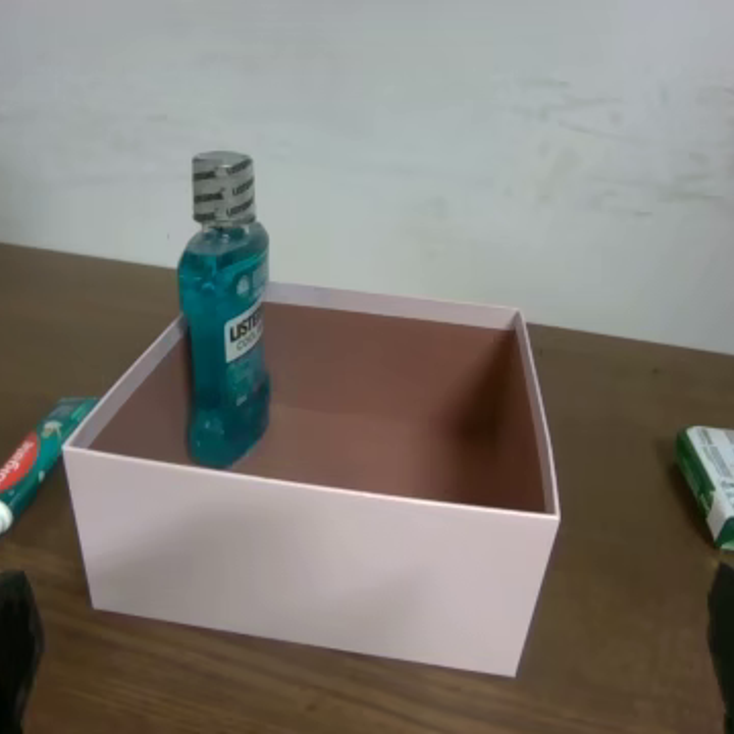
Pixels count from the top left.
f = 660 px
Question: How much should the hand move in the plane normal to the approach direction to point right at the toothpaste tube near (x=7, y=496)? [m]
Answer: Move 0.181 m to the left and 0.131 m down.

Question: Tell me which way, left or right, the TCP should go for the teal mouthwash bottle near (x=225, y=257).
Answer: Going by the photo, left.

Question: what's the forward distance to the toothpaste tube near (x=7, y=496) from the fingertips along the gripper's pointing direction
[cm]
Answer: About 20.6 cm, forward only.

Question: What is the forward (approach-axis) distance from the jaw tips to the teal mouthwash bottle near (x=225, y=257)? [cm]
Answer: 25.3 cm forward.

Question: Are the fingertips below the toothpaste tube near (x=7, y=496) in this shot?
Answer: Yes.

